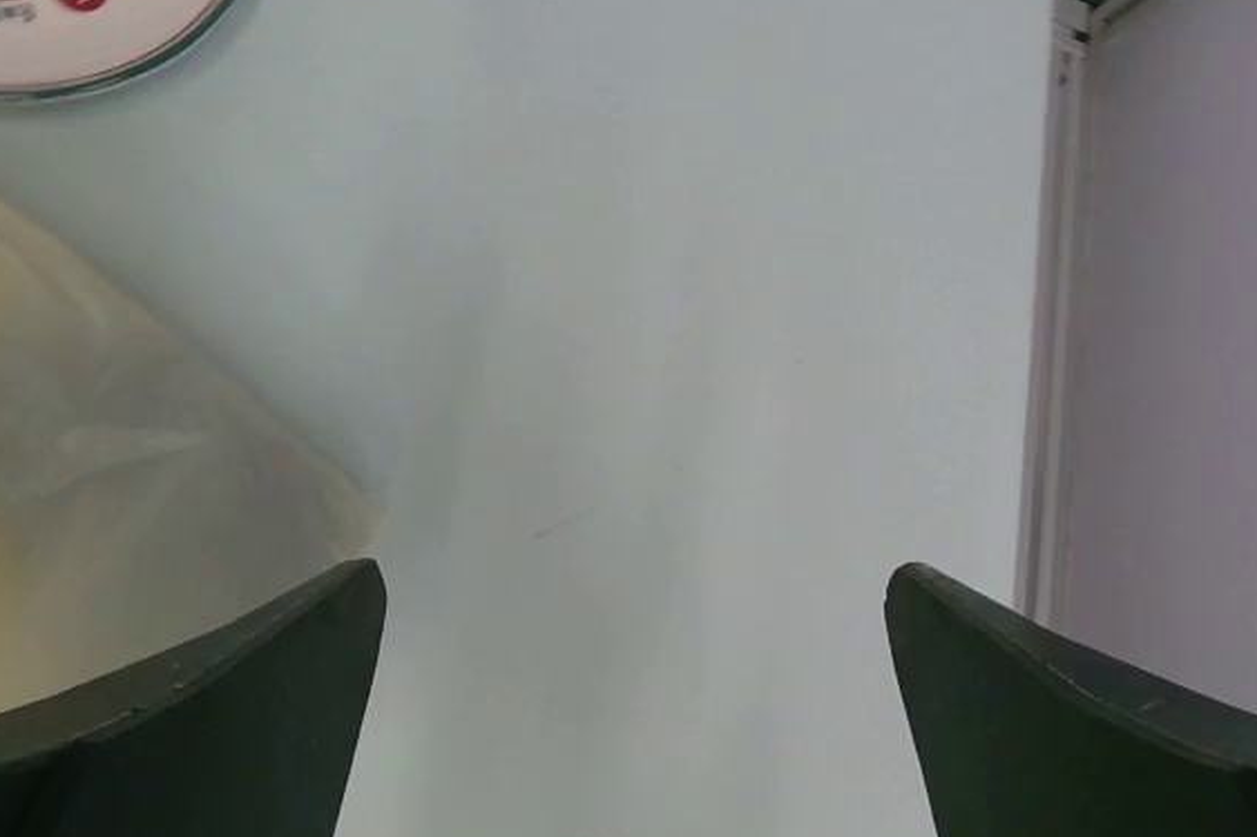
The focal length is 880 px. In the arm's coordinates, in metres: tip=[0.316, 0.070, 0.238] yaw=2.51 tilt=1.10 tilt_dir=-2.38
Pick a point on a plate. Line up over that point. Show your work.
Plate: at (21, 14)
Going straight down, the gripper lands at: (460, 612)
Offset right in the picture ≈ -0.173 m
Offset up in the picture ≈ 0.219 m
Picture right, in the arm's axes = (cos(yaw), sin(yaw)) = (cos(2.51), sin(2.51)) = (-0.807, 0.590)
Picture up, in the arm's axes = (-sin(yaw), cos(yaw)) = (-0.590, -0.807)
Move = offset right × picture right + offset up × picture up = -0.173 × (-0.807, 0.590) + 0.219 × (-0.590, -0.807) = (0.010, -0.279) m
Target = tip + move = (0.316, 0.070) + (0.010, -0.279) = (0.326, -0.209) m
Length of the move = √(0.010² + (-0.279)²) = 0.279 m
Lined up before moving (within 0.02 m)? 0.279 ≥ 0.02, so no
